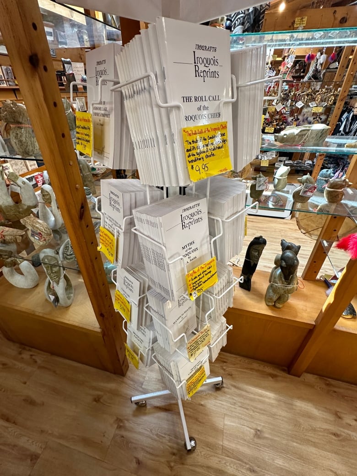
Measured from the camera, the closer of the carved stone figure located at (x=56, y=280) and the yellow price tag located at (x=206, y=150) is the yellow price tag.
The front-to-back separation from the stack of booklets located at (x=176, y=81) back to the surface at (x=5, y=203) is 17.5 inches.
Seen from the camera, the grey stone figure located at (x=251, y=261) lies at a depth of 34.1 inches.
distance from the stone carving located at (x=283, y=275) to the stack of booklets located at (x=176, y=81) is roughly 25.3 inches
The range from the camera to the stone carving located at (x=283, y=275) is 32.7 inches.
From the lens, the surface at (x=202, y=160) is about 16.5 inches away.
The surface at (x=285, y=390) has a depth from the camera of 35.9 inches.
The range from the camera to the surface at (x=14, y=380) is 37.7 inches.
